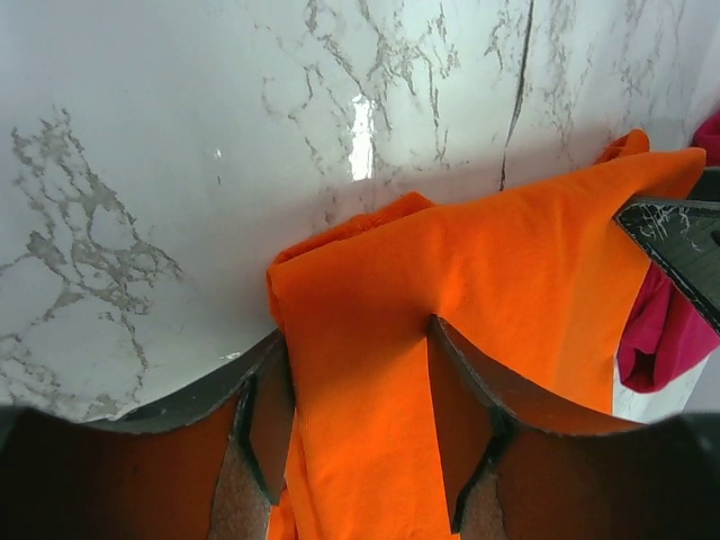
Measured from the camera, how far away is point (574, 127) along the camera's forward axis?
20.1 cm

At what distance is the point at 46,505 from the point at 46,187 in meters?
0.082

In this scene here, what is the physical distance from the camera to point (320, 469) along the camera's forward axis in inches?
5.89

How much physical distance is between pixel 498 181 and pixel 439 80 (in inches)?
2.21

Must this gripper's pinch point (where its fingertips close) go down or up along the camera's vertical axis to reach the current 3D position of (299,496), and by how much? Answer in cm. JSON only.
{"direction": "down", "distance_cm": 6.2}

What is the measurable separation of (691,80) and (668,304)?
0.155m

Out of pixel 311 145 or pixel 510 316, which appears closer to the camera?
pixel 311 145

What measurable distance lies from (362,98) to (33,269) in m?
0.097

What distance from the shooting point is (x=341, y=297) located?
0.125 m

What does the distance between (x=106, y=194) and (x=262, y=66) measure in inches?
1.94

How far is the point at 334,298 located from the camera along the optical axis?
0.124 m

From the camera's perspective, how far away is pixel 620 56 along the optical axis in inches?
7.85

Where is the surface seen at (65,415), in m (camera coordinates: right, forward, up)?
(-0.081, 0.118, -0.039)

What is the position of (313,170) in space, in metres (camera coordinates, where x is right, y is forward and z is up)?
(-0.016, 0.132, 0.030)

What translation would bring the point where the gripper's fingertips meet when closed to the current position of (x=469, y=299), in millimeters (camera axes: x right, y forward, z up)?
(37, 3, 9)

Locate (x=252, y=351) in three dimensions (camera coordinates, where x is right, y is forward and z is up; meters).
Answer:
(-0.029, 0.111, -0.020)

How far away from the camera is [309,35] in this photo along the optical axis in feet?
0.377

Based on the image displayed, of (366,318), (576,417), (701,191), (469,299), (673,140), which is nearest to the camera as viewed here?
(576,417)

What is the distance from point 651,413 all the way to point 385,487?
506 millimetres

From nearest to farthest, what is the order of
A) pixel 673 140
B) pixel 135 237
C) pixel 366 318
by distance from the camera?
1. pixel 135 237
2. pixel 366 318
3. pixel 673 140

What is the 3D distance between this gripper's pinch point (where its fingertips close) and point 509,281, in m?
0.056

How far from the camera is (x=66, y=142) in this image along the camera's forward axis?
3.71 inches

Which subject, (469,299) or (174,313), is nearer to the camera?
(174,313)

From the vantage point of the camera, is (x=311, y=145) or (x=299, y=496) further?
(x=299, y=496)

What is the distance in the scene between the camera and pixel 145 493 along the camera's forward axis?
2.07 inches

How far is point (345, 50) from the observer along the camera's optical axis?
123 mm

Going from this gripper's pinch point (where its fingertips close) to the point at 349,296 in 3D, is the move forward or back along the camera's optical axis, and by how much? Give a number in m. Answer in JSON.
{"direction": "back", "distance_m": 0.023}
